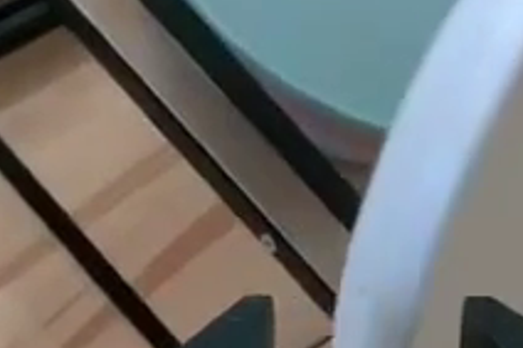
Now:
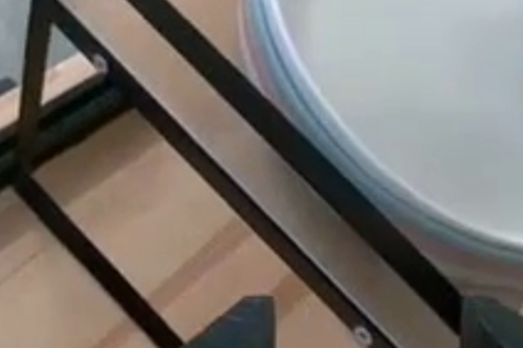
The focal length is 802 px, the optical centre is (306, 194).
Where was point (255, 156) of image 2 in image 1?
[164, 56]
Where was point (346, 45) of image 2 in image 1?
out of view
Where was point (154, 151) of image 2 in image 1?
[82, 71]
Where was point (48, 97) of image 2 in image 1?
out of view
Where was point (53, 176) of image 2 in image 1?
out of view
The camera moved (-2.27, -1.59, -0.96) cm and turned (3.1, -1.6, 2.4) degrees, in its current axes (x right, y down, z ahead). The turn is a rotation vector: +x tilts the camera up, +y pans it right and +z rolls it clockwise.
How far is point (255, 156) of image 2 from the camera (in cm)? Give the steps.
Match in image 1: (164, 56)
Lens distortion: small
Without the rotation = (164, 56) rotated by (-3.1, 1.6, -2.4) degrees = (183, 106)
Parallax in x = 183 - 255 = -72 px
Pixels from centre = 183 - 306 = -123 px
Depth = (focal length * move right - pixels from centre * move ahead) / parallax = (802 * (-2.27) - (-123) * (-0.96)) / (-72) = (-1820.54 - 118.08) / (-72) = -1938.62 / (-72) = 26.9 cm
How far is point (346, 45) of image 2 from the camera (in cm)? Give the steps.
Match in image 1: out of view, so can't triangulate
Estimated depth: about 27.7 cm
